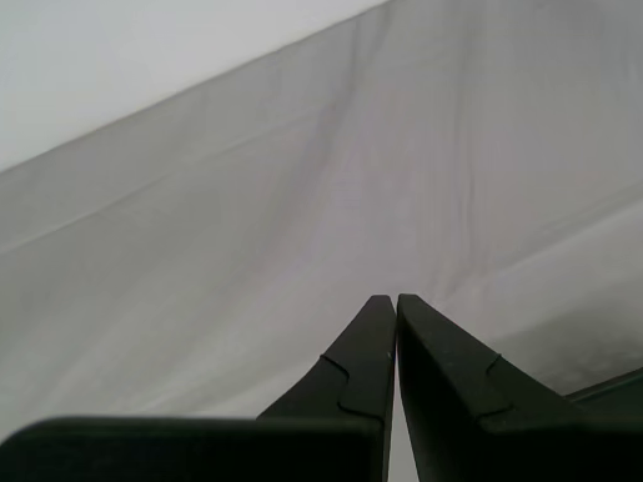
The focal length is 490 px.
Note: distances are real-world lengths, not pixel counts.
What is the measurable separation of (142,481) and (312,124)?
35.8cm

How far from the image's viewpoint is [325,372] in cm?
6.8

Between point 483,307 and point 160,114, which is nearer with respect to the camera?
point 483,307

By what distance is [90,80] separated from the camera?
1.209 ft

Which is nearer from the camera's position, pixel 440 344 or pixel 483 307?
pixel 440 344

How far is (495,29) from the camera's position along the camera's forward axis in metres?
0.373

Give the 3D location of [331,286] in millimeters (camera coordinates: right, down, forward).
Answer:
(7, 32, 344)

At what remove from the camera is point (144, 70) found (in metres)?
0.378

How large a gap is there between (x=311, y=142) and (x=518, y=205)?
0.158 meters

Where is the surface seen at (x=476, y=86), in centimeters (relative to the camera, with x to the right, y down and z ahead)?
(11.7, -11.7, 36.3)

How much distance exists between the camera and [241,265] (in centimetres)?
35.8

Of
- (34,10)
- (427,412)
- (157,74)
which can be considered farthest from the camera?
(157,74)

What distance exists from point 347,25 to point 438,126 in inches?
4.60

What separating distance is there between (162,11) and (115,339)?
23.3cm

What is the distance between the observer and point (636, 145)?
33.2 centimetres

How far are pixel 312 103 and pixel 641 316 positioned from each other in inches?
10.84

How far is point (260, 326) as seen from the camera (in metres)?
0.345

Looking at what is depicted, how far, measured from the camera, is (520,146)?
346 mm

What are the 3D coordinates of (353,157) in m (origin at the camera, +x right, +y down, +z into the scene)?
(0.025, -0.062, 0.365)

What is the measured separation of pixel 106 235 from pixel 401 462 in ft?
0.881

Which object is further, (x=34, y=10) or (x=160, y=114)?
(x=160, y=114)

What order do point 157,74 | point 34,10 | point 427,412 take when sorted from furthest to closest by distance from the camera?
point 157,74, point 34,10, point 427,412

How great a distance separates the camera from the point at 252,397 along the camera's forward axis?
33.3 cm
